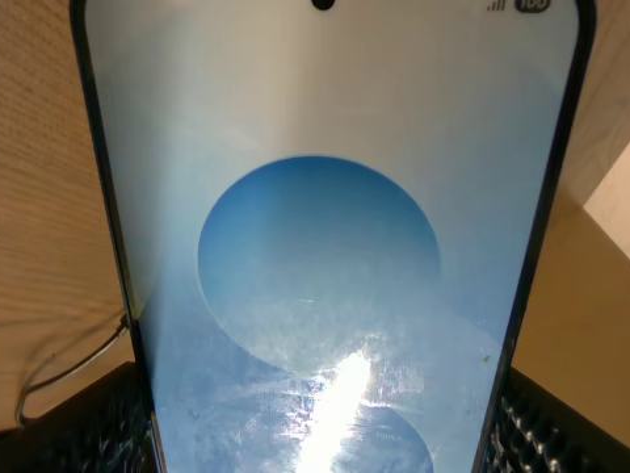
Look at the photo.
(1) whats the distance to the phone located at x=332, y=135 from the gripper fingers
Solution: Distance is 57 millimetres.
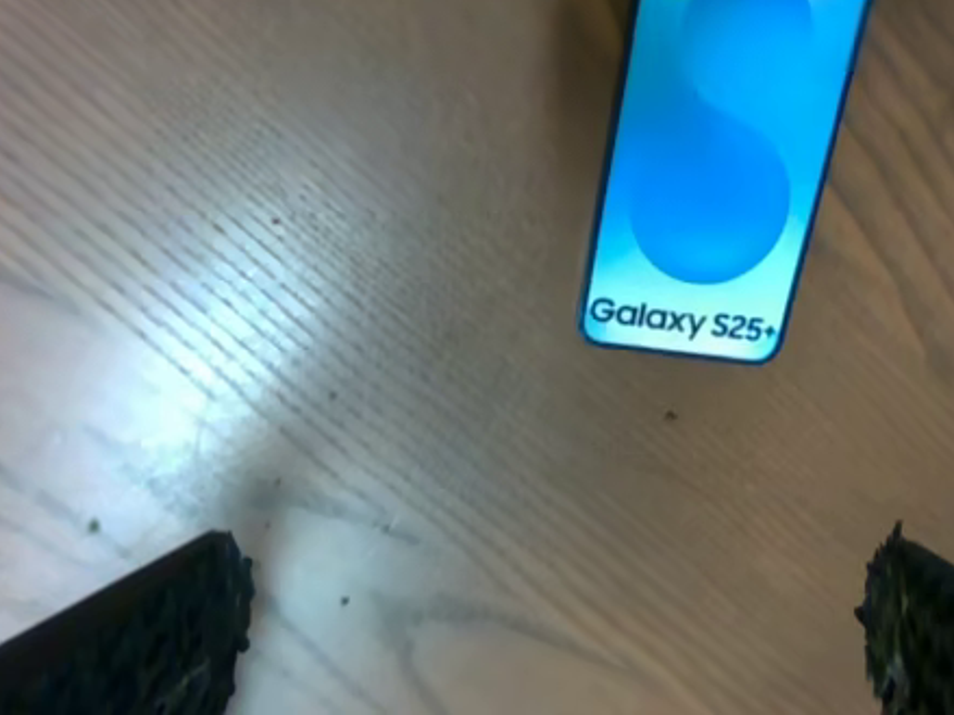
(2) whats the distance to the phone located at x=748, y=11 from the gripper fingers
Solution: Distance is 188 millimetres.
